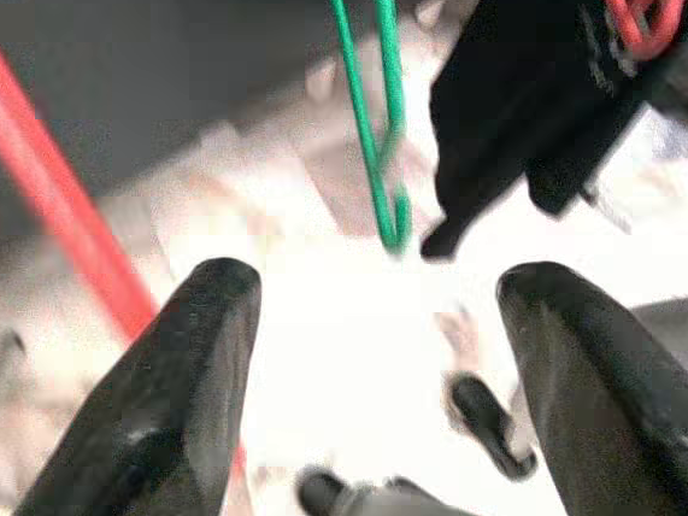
Query: What distance separates point (344, 220) from the camera?
a. 267.1 centimeters
b. 91.7 centimeters
c. 156.6 centimeters
d. 455.9 centimeters
Result: b. 91.7 centimeters
Query: What distance separates point (507, 417) from the camera?
a. 125.5 centimeters
b. 76.3 centimeters
Result: b. 76.3 centimeters
Query: what is distance between point (35, 334) and point (283, 334)
a. 38.9 centimeters
b. 73.5 centimeters
c. 138.6 centimeters
d. 261.4 centimeters
Result: a. 38.9 centimeters
Query: Report the depth value at point (283, 334).
a. 170.7 centimeters
b. 81.1 centimeters
Result: b. 81.1 centimeters
Query: I'd like the distance from the camera to point (494, 380).
a. 49.0 centimeters
b. 83.1 centimeters
c. 140.9 centimeters
Result: b. 83.1 centimeters
Query: Estimate the extra distance from the camera to point (669, 153) compared with point (35, 334).
a. 63.3 centimeters
b. 37.3 centimeters
Result: b. 37.3 centimeters
Query: Distance of point (466, 302) from the lens?
a. 88.6 centimeters
b. 172.9 centimeters
c. 337.5 centimeters
d. 45.4 centimeters
Result: a. 88.6 centimeters
Query: how far is it point (507, 417) to point (466, 302)
a. 37.2 centimeters
b. 21.3 centimeters
Result: b. 21.3 centimeters
